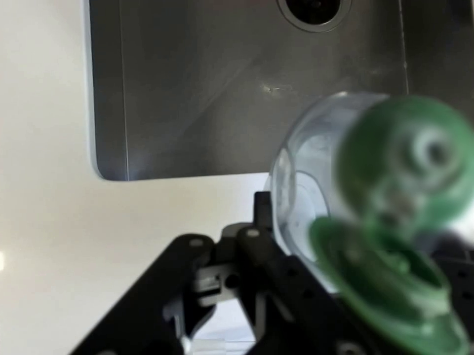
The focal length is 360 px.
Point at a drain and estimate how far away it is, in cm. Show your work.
Pixel: (314, 15)
Edges: (284, 16), (345, 16)
Size in the image = 345 - 284 = 61 px
Real size ≈ 9.7 cm
Distance from the camera = focal length × real size / size in the image = 360 × 9.7 / 61 = 57.2 cm
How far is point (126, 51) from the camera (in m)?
0.50
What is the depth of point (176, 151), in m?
0.51
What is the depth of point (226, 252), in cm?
12.2
